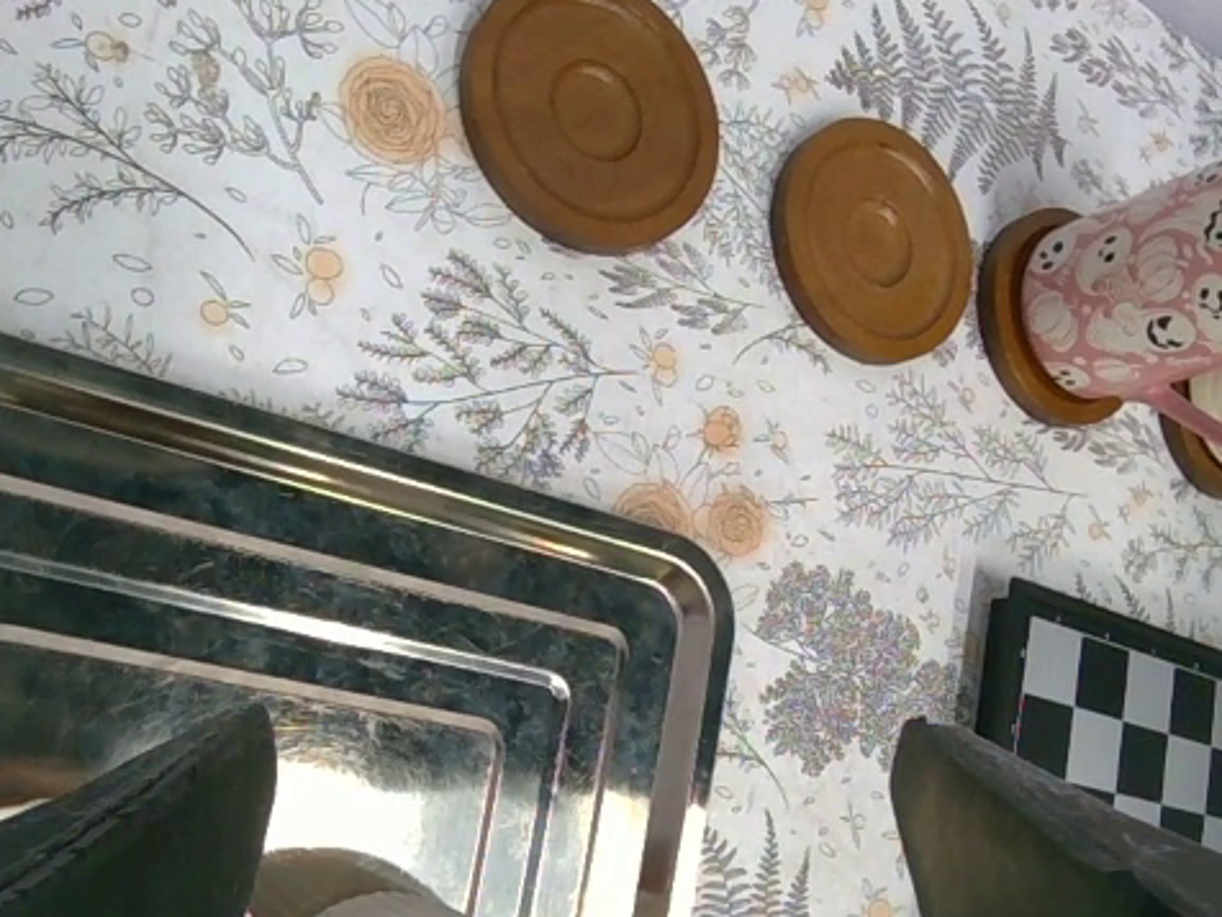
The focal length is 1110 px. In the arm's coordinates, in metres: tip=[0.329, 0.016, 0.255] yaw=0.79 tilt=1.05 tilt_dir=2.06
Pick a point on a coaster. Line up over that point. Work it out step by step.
Coaster: at (584, 86)
Where the gripper would land: (244, 733)
Offset right in the image: about 0.114 m
Offset up in the image: about 0.250 m
Image right, in the arm's axes = (cos(yaw), sin(yaw)) = (cos(0.79), sin(0.79)) = (0.704, 0.710)
Image up, in the arm's axes = (-sin(yaw), cos(yaw)) = (-0.710, 0.704)
Move = offset right * image right + offset up * image up = 0.114 * (0.704, 0.710) + 0.250 * (-0.710, 0.704) = (-0.097, 0.257) m
New position = tip + move = (0.329, 0.016) + (-0.097, 0.257) = (0.232, 0.273) m
Length of the move = sqrt((-0.097)^2 + 0.257^2) = 0.275 m
Lined up before the move (within 0.02 m)? 0.275 >= 0.02, so no
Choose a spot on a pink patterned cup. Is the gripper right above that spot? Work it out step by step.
Pink patterned cup: at (1205, 278)
Where the gripper would land: (244, 733)
Offset right in the image: about 0.351 m
Offset up in the image: about 0.186 m
Image right, in the arm's axes = (cos(yaw), sin(yaw)) = (cos(0.79), sin(0.79)) = (0.704, 0.710)
Image up, in the arm's axes = (-sin(yaw), cos(yaw)) = (-0.710, 0.704)
Move = offset right * image right + offset up * image up = 0.351 * (0.704, 0.710) + 0.186 * (-0.710, 0.704) = (0.115, 0.380) m
New position = tip + move = (0.329, 0.016) + (0.115, 0.380) = (0.444, 0.396) m
Length of the move = sqrt(0.115^2 + 0.380^2) = 0.397 m
Lined up (within 0.02 m)? 0.397 >= 0.02, so no
